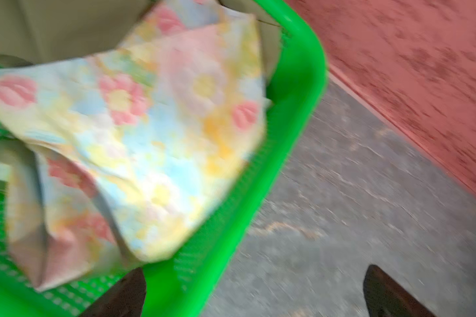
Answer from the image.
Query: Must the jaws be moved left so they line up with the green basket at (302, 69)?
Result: no
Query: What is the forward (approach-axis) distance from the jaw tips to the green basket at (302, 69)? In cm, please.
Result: 24.7 cm
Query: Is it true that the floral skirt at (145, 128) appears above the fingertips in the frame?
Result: yes
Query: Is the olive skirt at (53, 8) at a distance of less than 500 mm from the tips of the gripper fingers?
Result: yes
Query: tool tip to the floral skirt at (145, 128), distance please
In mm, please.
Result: 173 mm
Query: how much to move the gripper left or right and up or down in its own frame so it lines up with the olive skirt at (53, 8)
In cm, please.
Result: 15.4 cm left, 10.4 cm up
